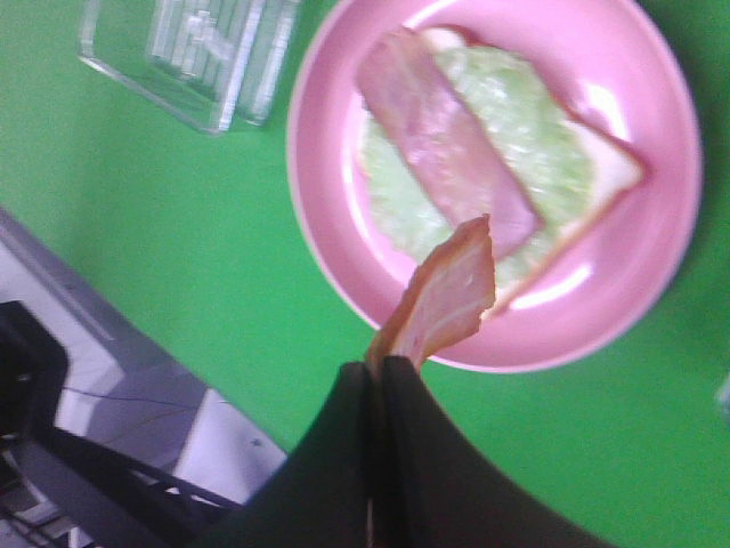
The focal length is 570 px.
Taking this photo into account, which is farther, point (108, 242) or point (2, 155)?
point (2, 155)

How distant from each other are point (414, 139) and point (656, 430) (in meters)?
0.187

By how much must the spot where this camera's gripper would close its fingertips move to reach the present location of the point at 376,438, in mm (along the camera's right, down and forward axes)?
(2, 3, -15)

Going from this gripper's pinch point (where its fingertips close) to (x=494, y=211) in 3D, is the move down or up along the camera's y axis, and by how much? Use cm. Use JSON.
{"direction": "up", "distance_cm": 5.2}

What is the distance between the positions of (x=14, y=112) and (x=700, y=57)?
53.5 cm

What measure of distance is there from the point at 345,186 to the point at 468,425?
15.8 cm

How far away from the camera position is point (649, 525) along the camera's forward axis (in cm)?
28.8

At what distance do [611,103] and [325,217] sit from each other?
0.163m

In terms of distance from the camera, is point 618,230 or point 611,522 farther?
point 611,522

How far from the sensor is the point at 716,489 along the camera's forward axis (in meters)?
0.271

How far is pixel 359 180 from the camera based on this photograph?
1.103ft

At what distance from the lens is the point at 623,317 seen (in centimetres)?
25.7

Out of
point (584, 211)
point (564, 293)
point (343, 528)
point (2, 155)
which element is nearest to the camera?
point (343, 528)

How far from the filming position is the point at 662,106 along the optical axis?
0.249 meters

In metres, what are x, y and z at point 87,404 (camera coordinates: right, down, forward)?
(-0.403, 0.218, 0.834)

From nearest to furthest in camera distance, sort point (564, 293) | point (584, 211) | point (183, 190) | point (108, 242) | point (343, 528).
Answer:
1. point (343, 528)
2. point (584, 211)
3. point (564, 293)
4. point (183, 190)
5. point (108, 242)

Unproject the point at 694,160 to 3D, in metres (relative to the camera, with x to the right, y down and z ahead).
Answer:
(0.134, -0.038, 0.234)

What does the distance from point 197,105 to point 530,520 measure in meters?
0.374

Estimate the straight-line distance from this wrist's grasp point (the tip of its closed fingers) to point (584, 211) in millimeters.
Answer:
184

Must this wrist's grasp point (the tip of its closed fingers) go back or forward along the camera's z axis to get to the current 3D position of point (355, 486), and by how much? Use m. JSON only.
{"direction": "back", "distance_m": 0.046}

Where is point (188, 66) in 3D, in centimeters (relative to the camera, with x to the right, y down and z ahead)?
(-12.3, -13.1, 40.1)

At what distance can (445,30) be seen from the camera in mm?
289

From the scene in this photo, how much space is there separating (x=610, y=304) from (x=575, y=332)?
0.021 m

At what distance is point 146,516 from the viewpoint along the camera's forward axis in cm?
49.8

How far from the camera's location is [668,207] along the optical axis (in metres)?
0.251

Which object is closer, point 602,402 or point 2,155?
point 602,402

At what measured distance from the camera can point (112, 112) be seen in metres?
0.452
